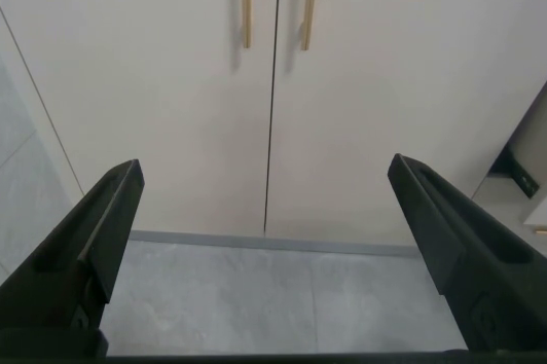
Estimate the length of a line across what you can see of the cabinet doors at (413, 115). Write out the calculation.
Actual span ≈ 38.9 cm
Endpoints: (273, 109), (518, 121)
Span in pixels = √((518 - 273)² + (121 - 109)²) = 245 px
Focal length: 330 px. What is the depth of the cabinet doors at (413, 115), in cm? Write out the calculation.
Depth = focal length × actual span / span in pixels = 330 × 38.9 / 245 = 52.4 cm
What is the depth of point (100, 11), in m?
0.456
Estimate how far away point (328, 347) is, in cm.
68.2
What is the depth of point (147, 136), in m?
0.594
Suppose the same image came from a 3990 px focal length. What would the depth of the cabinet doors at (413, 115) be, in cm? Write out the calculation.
Depth = focal length × actual span / span in pixels = 3990 × 38.9 / 245 = 633.5 cm
